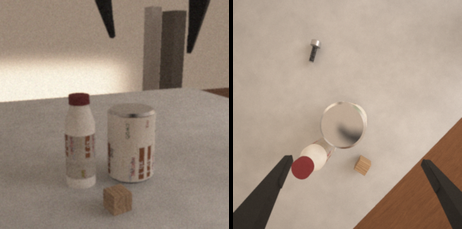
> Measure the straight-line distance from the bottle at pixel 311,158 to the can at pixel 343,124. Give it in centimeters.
Straight-line distance, the bottle at pixel 311,158 to the can at pixel 343,124: 7.1cm.
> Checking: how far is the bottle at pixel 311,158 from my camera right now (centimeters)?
In camera coordinates, the bottle at pixel 311,158 has a depth of 22.1cm.
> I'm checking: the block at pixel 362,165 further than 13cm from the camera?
yes
